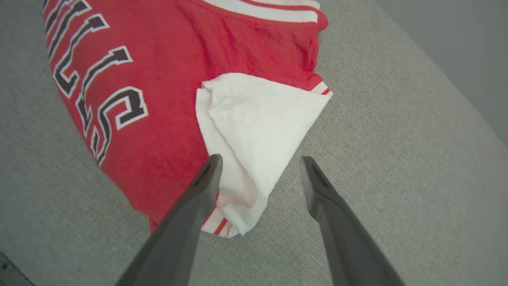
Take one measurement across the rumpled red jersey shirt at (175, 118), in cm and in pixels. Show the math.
Real size ≈ 18.1 cm
Edge pixels: (72, 118), (316, 118)
Size in pixels = 316 − 72 = 244 px
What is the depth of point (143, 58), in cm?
12.5
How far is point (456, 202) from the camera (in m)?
0.212
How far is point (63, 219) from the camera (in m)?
0.137
